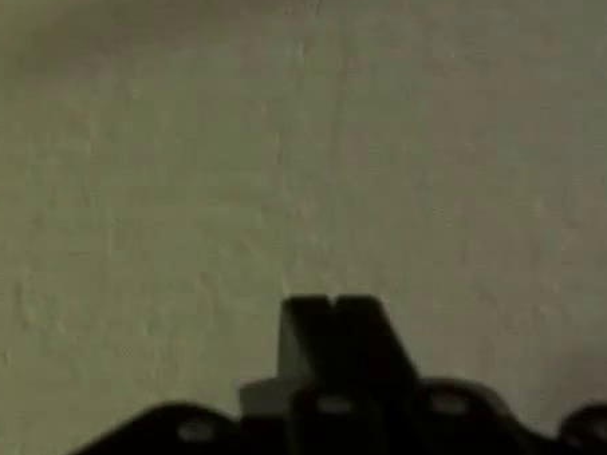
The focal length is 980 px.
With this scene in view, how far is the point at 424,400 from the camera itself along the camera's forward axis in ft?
0.433

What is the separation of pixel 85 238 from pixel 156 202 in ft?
0.095

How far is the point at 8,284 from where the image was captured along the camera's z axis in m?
0.331

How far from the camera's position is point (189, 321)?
0.306 meters

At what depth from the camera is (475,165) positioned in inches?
13.38

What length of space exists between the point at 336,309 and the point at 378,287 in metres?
0.142

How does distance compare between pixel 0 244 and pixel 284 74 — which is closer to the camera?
pixel 0 244

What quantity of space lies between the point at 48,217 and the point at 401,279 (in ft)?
0.436

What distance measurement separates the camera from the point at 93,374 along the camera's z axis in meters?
0.296

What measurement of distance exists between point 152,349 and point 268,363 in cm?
3.8

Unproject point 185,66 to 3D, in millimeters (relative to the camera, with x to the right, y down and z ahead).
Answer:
(-50, -67, 410)

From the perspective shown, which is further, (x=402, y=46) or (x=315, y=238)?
(x=402, y=46)

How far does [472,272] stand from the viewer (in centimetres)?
30.5

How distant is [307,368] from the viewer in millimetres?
146

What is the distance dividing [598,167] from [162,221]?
0.143 metres

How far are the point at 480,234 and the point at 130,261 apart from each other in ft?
0.373

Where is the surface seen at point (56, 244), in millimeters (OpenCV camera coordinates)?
(-88, 6, 342)

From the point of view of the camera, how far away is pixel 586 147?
33.7 centimetres

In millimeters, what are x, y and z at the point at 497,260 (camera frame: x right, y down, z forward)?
(57, 10, 307)

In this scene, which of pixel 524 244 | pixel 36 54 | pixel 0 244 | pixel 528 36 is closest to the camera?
pixel 524 244

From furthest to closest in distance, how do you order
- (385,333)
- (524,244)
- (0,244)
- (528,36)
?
(528,36) > (0,244) > (524,244) > (385,333)

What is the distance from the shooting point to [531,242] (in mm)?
311
